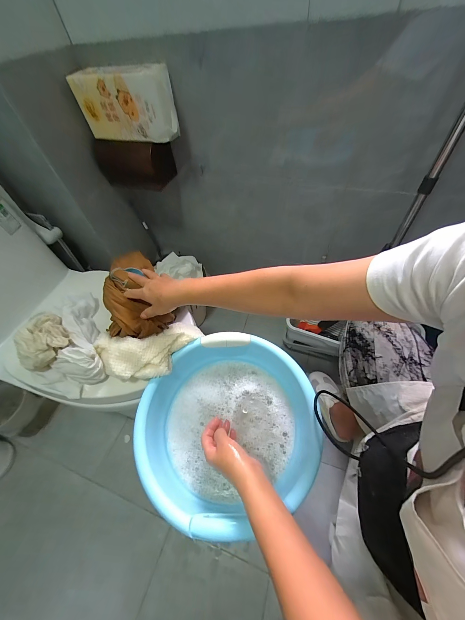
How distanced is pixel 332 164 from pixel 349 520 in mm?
1413

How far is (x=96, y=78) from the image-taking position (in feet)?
1.757

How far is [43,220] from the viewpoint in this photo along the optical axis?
73.1 centimetres

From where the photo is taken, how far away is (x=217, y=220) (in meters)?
0.988

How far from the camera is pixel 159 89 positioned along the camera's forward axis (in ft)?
1.760

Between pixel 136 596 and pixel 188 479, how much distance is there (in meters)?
0.488

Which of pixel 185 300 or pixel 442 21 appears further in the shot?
pixel 442 21

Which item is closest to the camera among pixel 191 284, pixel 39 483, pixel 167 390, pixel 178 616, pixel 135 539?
pixel 191 284

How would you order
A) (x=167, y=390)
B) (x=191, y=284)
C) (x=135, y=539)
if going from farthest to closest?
1. (x=135, y=539)
2. (x=167, y=390)
3. (x=191, y=284)

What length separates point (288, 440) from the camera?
47.8 centimetres

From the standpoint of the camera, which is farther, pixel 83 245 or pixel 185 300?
pixel 83 245

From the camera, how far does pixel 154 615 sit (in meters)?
0.592

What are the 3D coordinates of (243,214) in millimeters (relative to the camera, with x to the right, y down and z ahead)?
(43, -389, 943)

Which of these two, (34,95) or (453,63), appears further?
(453,63)

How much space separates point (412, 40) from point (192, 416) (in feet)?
3.806

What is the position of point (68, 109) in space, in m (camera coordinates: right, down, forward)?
(-0.435, -0.532, 0.613)

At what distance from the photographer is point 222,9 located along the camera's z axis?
0.485 m

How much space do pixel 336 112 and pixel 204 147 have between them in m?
0.525

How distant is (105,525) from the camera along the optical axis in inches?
27.22

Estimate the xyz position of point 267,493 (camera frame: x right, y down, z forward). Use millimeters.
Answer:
(48, 255, 321)

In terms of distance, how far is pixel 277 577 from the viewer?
0.841 ft

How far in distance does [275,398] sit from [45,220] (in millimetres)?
868

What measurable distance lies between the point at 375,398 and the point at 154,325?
53.0cm
